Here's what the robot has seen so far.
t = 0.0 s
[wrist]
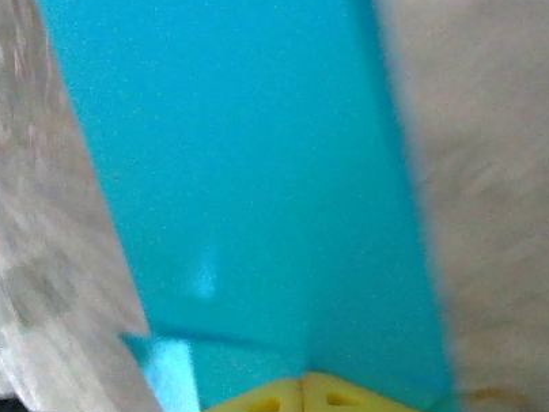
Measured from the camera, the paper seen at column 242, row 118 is 8.7 cm away.
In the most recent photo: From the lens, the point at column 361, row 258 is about 7.6 cm away.
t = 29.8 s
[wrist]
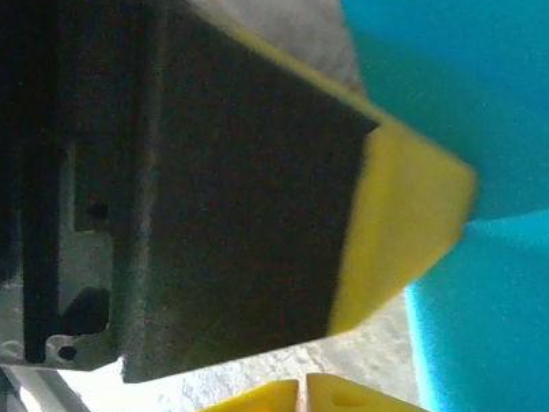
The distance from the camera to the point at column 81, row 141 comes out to 7.5 cm.
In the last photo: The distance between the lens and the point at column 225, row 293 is 8.0 cm.
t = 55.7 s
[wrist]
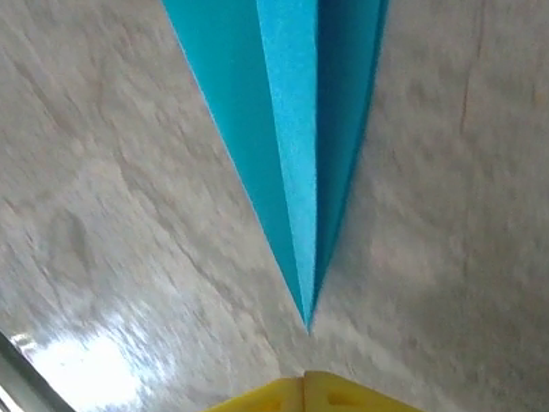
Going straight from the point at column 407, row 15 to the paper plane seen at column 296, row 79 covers 2.3 cm.
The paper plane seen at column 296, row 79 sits 10.0 cm from the camera.
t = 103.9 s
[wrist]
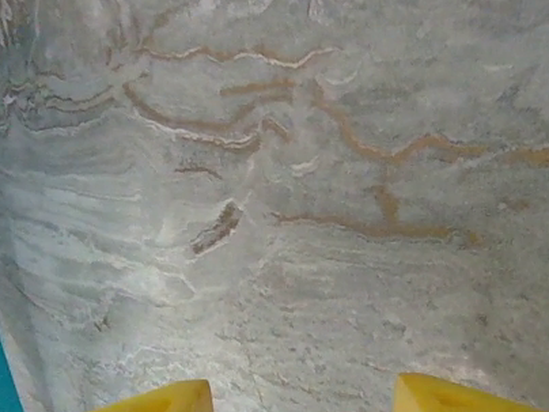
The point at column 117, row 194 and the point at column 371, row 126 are 9.5 cm apart.
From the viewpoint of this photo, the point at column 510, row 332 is 9.2 cm away.
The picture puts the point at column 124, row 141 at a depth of 15.9 cm.
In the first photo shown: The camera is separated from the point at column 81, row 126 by 14.1 cm.
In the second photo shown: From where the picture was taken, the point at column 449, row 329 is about 11.2 cm away.
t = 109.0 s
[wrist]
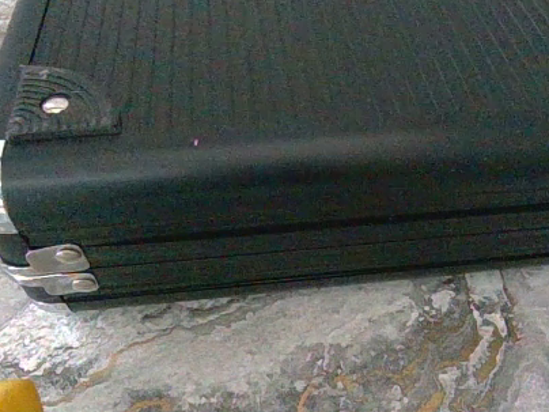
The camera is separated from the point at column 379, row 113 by 12.9 cm.
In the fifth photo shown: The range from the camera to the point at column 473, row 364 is 15.5 cm.
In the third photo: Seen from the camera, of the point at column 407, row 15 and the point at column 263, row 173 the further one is the point at column 263, row 173.
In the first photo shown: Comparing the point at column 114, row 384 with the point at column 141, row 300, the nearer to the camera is the point at column 141, row 300.
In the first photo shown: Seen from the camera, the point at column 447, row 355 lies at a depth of 6.8 cm.
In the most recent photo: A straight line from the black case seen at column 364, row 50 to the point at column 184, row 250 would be 7.2 cm long.
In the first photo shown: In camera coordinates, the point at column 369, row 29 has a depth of 6.3 cm.
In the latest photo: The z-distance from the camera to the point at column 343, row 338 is 16.1 cm.
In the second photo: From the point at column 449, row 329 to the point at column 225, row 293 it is 5.6 cm.
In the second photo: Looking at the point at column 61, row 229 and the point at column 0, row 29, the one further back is the point at column 61, row 229.
